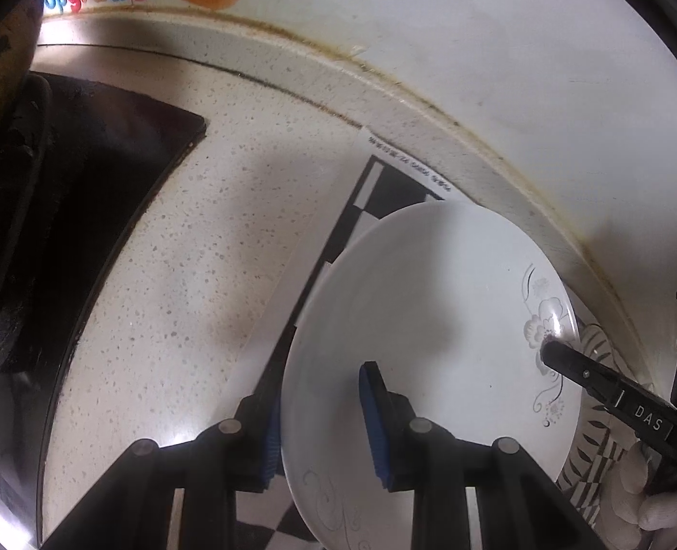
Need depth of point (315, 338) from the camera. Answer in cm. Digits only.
10.4
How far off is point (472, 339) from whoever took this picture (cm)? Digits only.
15.3
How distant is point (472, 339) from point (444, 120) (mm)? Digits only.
158
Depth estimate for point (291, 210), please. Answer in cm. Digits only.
16.6
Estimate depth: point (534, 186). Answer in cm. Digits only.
20.7
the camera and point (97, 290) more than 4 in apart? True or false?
true
